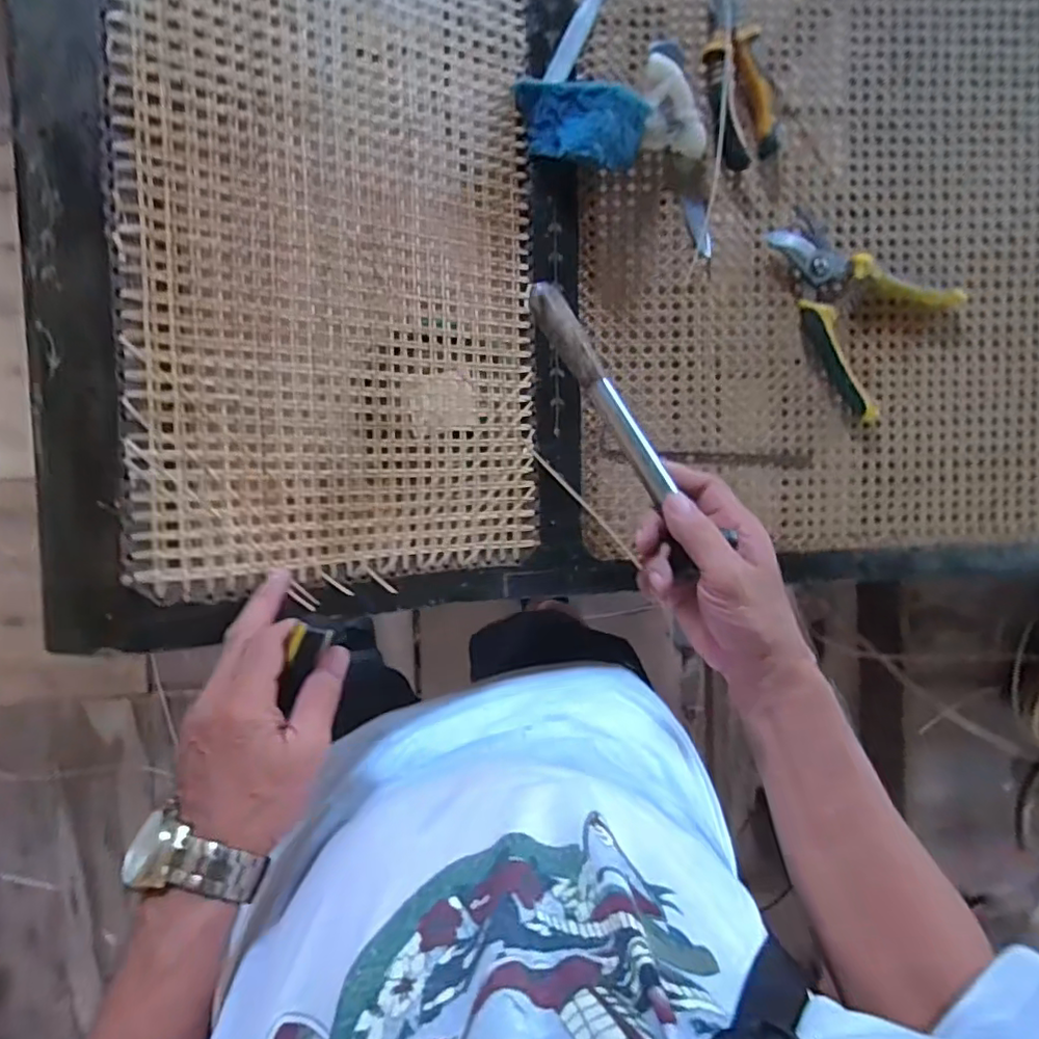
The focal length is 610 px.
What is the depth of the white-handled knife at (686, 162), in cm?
52.4
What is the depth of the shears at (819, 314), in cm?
54.2
